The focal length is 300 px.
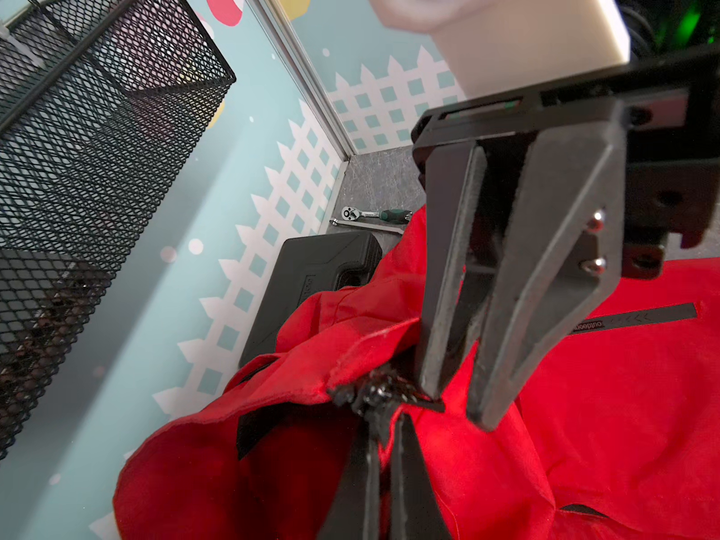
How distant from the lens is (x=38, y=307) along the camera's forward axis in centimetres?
17.9

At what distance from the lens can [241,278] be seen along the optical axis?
51.5cm

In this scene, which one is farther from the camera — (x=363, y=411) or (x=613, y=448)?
(x=613, y=448)

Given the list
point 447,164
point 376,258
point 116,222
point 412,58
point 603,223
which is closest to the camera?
point 603,223

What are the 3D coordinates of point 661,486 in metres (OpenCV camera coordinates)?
(0.272, 0.183, 0.255)

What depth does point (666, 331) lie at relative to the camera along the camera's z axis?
299mm

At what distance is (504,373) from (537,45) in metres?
0.09

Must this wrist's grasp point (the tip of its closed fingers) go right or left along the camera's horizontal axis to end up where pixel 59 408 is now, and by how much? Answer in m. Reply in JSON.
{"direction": "left", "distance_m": 0.305}

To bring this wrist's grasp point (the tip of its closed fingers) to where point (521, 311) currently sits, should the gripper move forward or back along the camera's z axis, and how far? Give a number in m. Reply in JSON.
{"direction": "back", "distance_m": 0.020}

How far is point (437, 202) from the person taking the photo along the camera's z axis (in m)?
0.10

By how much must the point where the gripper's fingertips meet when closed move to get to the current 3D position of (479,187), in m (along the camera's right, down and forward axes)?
(0.033, -0.075, 0.004)

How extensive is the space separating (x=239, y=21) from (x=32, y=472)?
23.86 inches

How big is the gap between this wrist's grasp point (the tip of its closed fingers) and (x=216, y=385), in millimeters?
452

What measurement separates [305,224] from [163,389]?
36.3cm

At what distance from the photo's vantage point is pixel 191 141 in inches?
10.39

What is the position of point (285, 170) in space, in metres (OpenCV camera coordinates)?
(-0.143, -0.185, 0.605)

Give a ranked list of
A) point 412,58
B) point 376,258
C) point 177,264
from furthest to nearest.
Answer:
point 412,58 → point 376,258 → point 177,264

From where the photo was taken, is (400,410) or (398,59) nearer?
(400,410)

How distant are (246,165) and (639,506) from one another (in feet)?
2.07

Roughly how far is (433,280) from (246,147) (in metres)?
0.52

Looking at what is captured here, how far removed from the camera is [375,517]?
6.5 centimetres

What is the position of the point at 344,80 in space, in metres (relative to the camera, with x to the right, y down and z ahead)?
(-0.029, -0.370, 0.622)

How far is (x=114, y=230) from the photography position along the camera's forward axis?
8.41 inches

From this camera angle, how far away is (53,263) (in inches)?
7.29

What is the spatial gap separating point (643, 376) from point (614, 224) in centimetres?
32.6

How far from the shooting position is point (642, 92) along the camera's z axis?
7.5cm

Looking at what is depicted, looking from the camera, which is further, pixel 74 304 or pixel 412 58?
pixel 412 58
